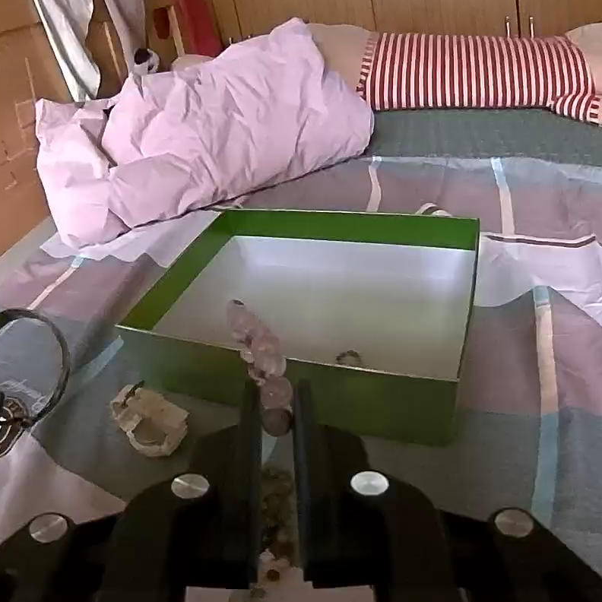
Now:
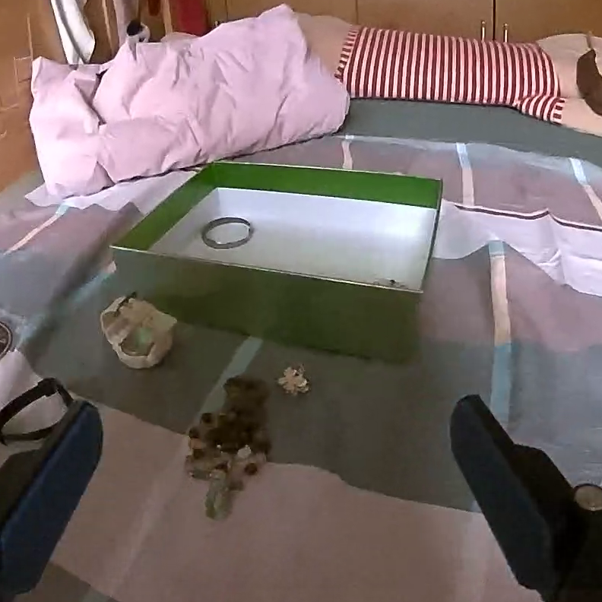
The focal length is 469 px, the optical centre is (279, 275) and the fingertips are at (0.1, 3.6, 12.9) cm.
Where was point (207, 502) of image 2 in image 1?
out of view
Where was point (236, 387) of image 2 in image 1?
[262, 478]
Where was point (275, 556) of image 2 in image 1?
out of view
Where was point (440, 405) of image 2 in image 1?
[484, 494]
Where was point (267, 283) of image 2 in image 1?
[289, 370]
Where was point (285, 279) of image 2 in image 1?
[308, 367]
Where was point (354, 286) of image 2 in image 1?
[387, 376]
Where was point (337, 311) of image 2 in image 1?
[369, 396]
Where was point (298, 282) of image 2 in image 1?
[323, 371]
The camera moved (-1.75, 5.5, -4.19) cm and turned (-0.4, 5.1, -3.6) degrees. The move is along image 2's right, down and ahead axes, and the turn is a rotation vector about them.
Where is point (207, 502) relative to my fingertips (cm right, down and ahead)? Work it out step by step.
In image 1: out of view, so can't triangulate
Depth ≈ 27.0 cm
Right of the camera ≈ -4.6 cm
Down from the camera ≈ 14.4 cm
From the fingertips = (right, down, depth) − fingertips = (-4.6, 14.4, 27.0) − (0.1, 3.6, 12.9) = (-4.7, 10.8, 14.1) cm
Is that point where the fingertips would close? no
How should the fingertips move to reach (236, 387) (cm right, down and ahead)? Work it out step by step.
In image 1: (262, 478)
Lens distortion: too large to triangulate
Depth ≈ 34.7 cm
Right of the camera ≈ -3.3 cm
Down from the camera ≈ 8.5 cm
From the fingertips = (right, down, depth) − fingertips = (-3.3, 8.5, 34.7) − (0.1, 3.6, 12.9) = (-3.4, 4.9, 21.8) cm
Is that point where the fingertips would close? no
